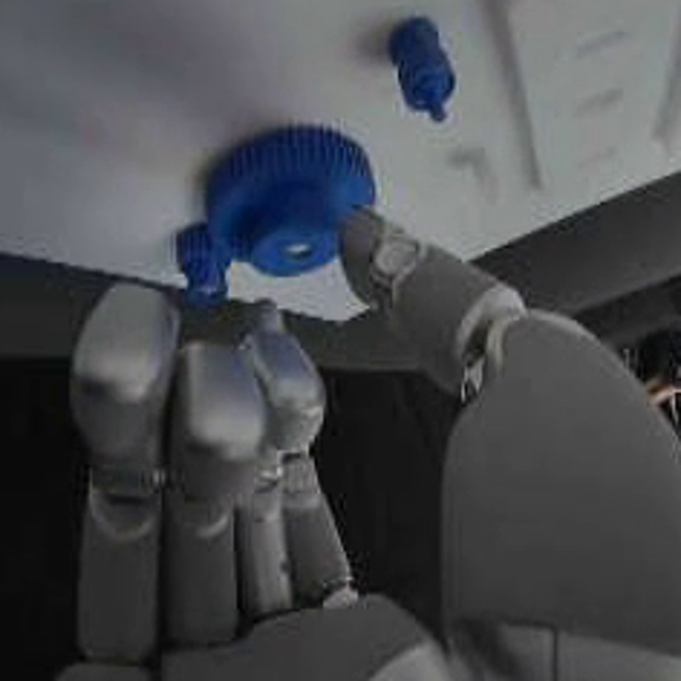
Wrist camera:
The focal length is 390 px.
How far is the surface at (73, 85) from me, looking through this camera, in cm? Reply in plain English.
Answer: The estimated depth of the surface at (73, 85) from the camera is 7.6 cm.
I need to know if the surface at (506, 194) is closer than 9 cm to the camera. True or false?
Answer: false
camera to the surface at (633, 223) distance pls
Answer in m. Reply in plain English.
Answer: The estimated depth of the surface at (633, 223) from the camera is 0.260 m.
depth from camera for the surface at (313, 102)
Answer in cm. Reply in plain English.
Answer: The camera sees the surface at (313, 102) at a depth of 10.6 cm.
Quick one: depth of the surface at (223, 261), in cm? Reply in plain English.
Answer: The range from the camera to the surface at (223, 261) is 14.7 cm.
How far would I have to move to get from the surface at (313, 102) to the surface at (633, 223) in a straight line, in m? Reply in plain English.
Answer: The actual distance between the surface at (313, 102) and the surface at (633, 223) is close to 0.291 m.
